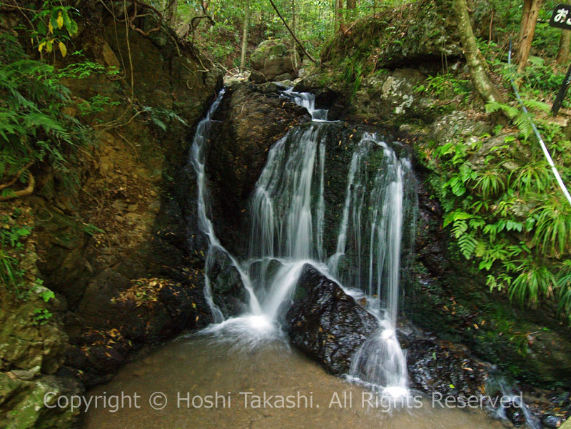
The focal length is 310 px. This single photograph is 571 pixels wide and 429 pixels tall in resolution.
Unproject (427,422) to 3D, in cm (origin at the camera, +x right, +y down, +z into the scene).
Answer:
(160, 233, 346)

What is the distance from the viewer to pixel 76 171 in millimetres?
4367

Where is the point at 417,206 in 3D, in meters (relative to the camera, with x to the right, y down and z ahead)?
(2.11, -0.13, 4.91)

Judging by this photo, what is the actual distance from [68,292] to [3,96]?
2425 mm

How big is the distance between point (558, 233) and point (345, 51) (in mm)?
6247

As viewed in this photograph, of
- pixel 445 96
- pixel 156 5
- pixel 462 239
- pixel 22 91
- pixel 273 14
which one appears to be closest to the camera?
pixel 22 91

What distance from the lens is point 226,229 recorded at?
21.3 ft

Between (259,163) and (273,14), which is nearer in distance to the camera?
(259,163)

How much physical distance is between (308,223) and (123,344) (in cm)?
353

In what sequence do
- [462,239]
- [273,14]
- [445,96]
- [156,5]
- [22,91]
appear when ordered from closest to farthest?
[22,91] < [462,239] < [445,96] < [156,5] < [273,14]

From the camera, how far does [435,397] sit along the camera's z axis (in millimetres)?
3811

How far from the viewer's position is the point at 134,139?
5.49 m

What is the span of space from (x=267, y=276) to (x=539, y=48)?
6572 millimetres

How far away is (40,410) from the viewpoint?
291 cm

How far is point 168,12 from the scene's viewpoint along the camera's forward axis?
7.02 metres

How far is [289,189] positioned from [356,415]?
384 centimetres

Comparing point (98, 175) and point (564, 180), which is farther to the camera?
point (98, 175)

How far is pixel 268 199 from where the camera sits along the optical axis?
6.22 metres

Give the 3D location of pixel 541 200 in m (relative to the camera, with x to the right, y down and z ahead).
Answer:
(3.16, -0.17, 3.79)

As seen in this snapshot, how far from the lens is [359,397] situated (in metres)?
3.79

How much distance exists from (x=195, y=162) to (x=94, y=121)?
82.5 inches

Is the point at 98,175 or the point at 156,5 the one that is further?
the point at 156,5

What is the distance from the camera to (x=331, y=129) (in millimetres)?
5895
